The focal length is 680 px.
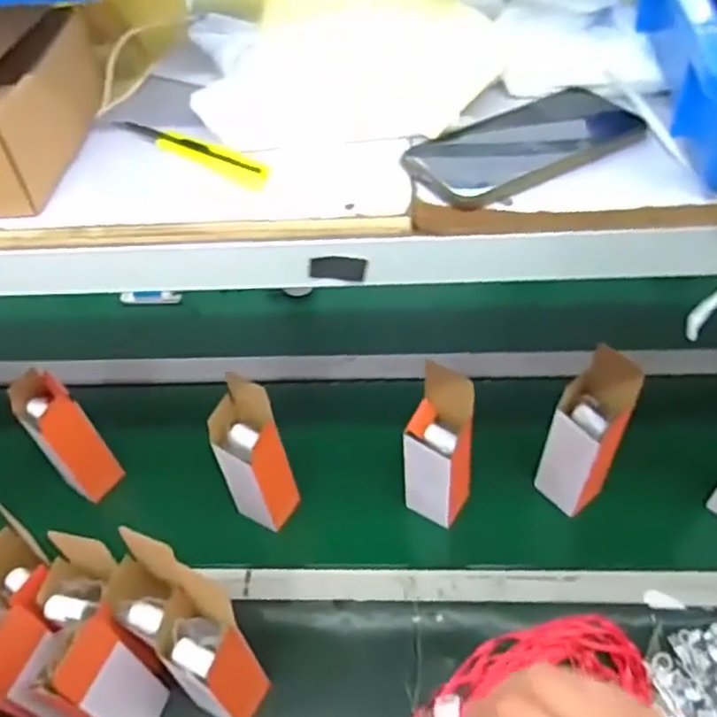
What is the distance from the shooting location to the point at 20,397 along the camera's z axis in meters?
0.84

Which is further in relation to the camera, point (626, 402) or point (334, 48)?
point (626, 402)

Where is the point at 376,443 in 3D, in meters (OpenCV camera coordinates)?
(0.028, 0.132, 1.052)

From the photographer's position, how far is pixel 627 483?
0.96m

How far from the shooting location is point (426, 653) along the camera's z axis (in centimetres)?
78.2

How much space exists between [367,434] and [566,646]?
420mm

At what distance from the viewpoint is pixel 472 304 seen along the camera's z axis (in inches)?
43.59

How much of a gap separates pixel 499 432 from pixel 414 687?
431 millimetres

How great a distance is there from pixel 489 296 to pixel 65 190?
75.0cm

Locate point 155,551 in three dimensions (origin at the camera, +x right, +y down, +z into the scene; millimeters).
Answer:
(-195, 186, 652)

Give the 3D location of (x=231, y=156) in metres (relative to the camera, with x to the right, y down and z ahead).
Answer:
(-0.089, -0.142, 0.476)

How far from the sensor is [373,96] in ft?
1.62

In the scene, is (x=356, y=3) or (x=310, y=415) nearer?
(x=356, y=3)

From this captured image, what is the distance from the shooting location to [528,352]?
3.573ft

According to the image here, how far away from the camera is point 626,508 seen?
0.97 metres

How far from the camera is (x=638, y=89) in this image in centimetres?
48.8

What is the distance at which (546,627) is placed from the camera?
2.534ft

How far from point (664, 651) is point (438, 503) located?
29.4 cm

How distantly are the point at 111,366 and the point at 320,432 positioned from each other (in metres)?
0.34

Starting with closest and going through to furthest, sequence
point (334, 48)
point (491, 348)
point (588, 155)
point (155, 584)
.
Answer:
1. point (588, 155)
2. point (334, 48)
3. point (155, 584)
4. point (491, 348)

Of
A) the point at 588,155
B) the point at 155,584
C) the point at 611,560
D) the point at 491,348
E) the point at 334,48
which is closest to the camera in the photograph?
the point at 588,155

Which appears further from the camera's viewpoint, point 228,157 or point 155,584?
point 155,584

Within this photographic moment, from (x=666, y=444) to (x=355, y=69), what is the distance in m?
0.67
